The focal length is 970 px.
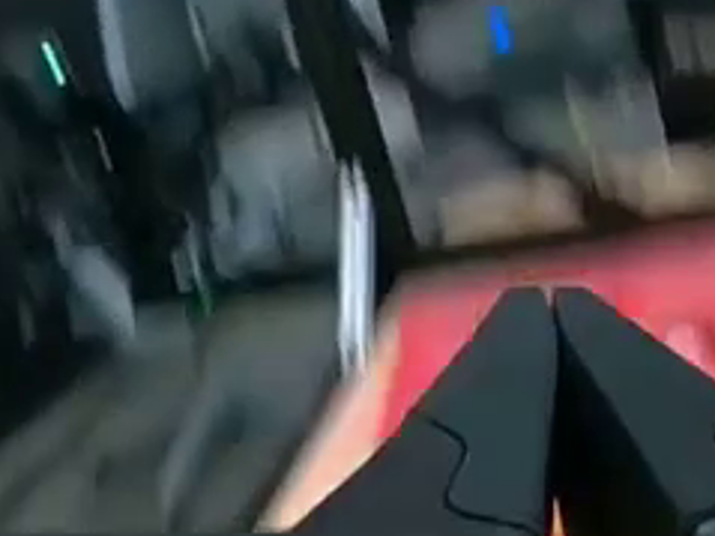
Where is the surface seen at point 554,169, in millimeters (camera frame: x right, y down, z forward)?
(160, -80, 765)

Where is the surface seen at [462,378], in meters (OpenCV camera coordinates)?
(0.009, 0.009, 0.082)

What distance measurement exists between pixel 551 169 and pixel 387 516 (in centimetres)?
72.8

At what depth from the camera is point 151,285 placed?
959 millimetres

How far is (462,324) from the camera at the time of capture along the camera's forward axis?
65.2 cm

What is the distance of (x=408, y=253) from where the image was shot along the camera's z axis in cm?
84.7

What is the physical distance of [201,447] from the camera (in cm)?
232.0

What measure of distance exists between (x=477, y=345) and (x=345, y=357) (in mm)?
692

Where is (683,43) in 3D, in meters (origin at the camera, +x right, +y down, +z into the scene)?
(0.202, -0.138, 0.572)

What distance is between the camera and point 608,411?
3.01 inches

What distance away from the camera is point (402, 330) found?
2.171 feet

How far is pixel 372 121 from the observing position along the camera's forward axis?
2.614 feet

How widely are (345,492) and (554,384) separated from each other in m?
0.03

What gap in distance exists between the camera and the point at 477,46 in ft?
4.23

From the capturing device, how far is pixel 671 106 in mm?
1158

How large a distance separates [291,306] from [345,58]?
0.792 ft

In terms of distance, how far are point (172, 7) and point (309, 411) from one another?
1.55m
